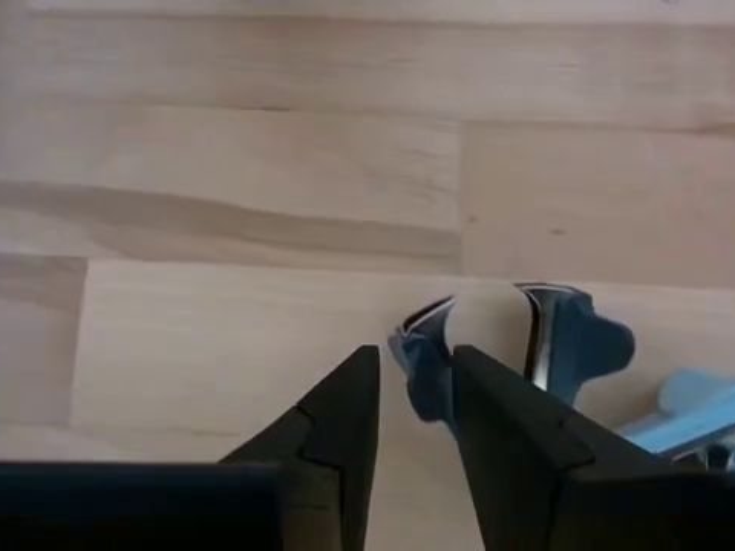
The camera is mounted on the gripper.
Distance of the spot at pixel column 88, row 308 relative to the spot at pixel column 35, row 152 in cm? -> 4.8
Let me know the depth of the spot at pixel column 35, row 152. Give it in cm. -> 14.1
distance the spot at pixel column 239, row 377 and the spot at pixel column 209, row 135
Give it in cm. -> 7.0
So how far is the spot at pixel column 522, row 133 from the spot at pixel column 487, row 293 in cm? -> 5.0
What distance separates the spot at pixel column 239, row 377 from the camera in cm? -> 13.7
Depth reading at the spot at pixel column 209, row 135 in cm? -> 14.5
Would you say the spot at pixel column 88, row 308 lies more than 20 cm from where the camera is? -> No.
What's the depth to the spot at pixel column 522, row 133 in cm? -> 15.0
